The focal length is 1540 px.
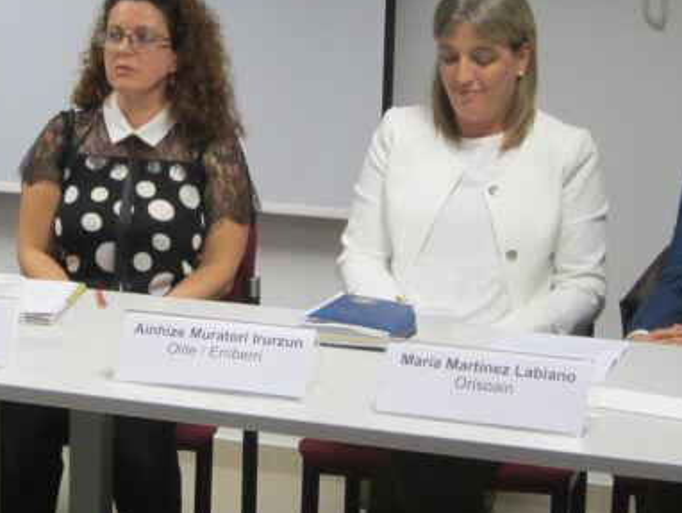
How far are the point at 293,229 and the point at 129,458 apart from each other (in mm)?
1327

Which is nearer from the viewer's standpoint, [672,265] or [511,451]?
[511,451]

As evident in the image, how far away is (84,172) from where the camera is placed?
9.47ft

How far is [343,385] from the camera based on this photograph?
2.08 meters

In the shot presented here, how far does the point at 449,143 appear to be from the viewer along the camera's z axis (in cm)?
282

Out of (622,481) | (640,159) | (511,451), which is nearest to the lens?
(511,451)

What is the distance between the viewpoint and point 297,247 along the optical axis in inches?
152

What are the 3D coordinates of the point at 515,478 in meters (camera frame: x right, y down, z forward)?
(0.28, 0.36, 2.53)

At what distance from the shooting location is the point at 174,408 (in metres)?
1.94

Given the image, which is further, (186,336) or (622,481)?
(622,481)

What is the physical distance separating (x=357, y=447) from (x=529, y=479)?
28 centimetres

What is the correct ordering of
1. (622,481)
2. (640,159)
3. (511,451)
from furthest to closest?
(640,159) > (622,481) > (511,451)

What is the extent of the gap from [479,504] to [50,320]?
28.2 inches

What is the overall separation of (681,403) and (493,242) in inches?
31.2

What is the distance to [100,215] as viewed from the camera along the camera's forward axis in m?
2.85

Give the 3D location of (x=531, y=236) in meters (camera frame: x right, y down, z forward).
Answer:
(0.33, -0.03, 2.76)

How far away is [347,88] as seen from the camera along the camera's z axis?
3.67m

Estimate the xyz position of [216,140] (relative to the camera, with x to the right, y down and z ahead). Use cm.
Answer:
(-23, -22, 291)

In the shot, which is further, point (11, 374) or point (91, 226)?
point (91, 226)

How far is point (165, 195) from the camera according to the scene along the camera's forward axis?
2.86m

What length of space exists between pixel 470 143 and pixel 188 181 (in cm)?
53

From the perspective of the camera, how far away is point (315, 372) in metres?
2.14

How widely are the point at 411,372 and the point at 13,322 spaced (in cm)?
56
